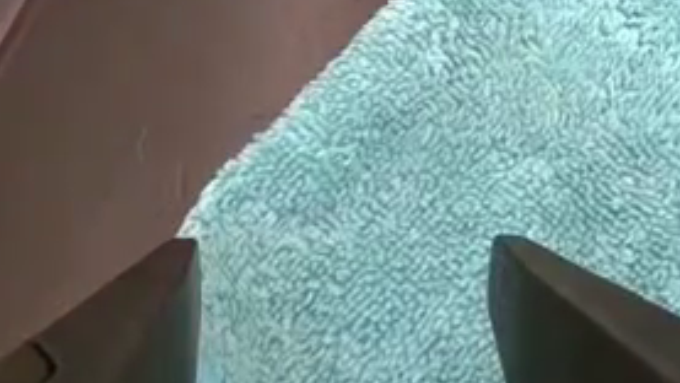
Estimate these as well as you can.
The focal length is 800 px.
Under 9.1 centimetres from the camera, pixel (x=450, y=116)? nope
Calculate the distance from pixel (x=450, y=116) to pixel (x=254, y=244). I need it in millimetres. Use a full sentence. Taking depth into account, pixel (x=450, y=116) and pixel (x=254, y=244) are 51 millimetres apart.
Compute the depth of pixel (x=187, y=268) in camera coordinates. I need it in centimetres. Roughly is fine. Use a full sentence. Pixel (x=187, y=268) is at a depth of 9 centimetres.
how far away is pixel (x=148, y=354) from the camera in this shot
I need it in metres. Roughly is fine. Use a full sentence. Along the camera's viewing axis, pixel (x=148, y=354) is 0.08 metres out.
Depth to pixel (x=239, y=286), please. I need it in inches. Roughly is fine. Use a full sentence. Along the camera's viewing axis, pixel (x=239, y=286) is 6 inches out.
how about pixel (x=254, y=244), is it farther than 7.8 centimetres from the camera yep
